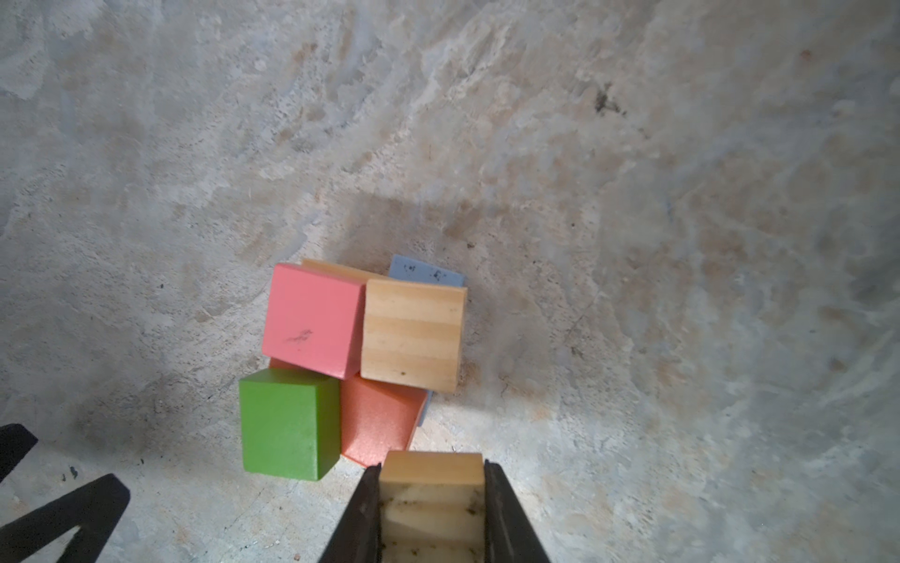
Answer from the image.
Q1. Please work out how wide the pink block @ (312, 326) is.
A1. approximately 3.2 cm

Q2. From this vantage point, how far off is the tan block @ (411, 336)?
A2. approximately 9.5 cm

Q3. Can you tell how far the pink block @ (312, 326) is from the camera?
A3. approximately 10.0 cm

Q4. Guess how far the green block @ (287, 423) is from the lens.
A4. approximately 10.4 cm

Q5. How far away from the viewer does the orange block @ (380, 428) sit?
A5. approximately 11.3 cm

